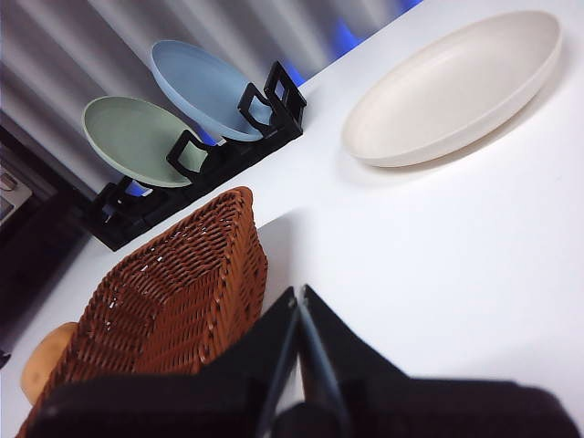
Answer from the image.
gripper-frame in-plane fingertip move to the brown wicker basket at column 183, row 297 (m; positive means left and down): 0.116, 0.152
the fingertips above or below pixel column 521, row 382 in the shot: above
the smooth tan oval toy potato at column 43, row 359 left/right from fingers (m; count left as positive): 0.250
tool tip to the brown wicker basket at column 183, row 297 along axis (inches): 9.6
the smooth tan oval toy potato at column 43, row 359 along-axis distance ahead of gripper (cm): 21.2
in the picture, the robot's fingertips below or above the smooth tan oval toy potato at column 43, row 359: above
